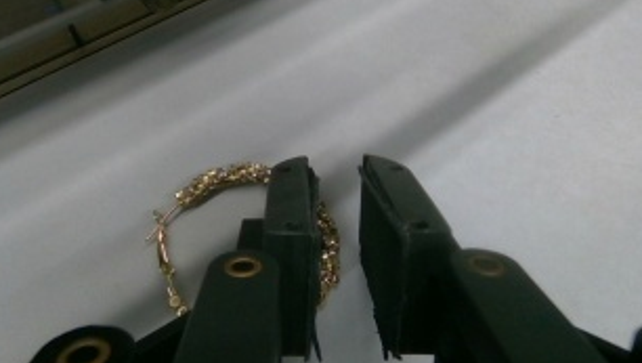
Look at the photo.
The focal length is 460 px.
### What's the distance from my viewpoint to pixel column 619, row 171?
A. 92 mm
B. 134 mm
B

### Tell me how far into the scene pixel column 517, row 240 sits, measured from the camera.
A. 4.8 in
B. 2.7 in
A

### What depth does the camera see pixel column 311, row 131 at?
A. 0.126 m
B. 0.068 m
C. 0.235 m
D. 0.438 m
A

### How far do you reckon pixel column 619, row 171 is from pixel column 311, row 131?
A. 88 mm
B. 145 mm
A

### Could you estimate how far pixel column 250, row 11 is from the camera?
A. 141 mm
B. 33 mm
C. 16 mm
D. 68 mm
A

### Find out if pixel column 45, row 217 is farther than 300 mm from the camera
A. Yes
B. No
B

